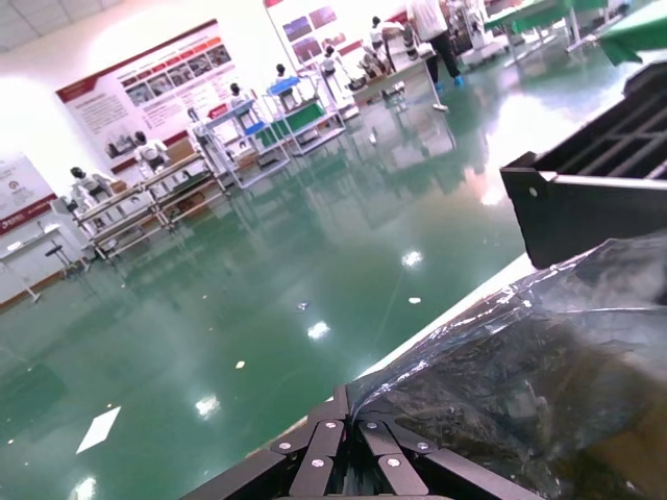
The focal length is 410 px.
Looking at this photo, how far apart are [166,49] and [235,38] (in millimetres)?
1093

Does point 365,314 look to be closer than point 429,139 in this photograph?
Yes

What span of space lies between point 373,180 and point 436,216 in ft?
4.128

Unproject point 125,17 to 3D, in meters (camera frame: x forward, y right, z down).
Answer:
(5.998, -3.042, -3.428)

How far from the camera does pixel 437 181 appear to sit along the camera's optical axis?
3049mm

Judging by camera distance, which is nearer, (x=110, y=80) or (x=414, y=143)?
(x=414, y=143)

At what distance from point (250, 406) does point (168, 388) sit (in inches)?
27.85

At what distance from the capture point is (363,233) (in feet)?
9.303

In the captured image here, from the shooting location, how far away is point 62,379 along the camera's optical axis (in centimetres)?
296.3

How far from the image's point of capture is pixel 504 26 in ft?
16.633

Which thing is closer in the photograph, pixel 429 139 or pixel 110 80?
pixel 429 139

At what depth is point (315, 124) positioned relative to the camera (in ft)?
19.684

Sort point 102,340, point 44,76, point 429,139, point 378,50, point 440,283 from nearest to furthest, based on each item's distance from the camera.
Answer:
point 440,283
point 102,340
point 429,139
point 378,50
point 44,76

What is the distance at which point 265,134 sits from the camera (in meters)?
5.933

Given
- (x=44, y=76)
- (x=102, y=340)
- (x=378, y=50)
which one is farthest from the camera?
(x=44, y=76)

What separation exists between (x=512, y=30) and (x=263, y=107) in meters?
3.563

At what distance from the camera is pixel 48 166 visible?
236.30 inches

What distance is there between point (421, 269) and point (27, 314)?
5.546 m

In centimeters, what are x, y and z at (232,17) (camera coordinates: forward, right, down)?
(649.4, -156.5, -370.0)

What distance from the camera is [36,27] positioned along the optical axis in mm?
5640

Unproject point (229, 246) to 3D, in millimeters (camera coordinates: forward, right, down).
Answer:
(3998, -985, -18)

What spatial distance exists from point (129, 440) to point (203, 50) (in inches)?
241.29

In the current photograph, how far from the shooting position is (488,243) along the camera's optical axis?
2.047 meters
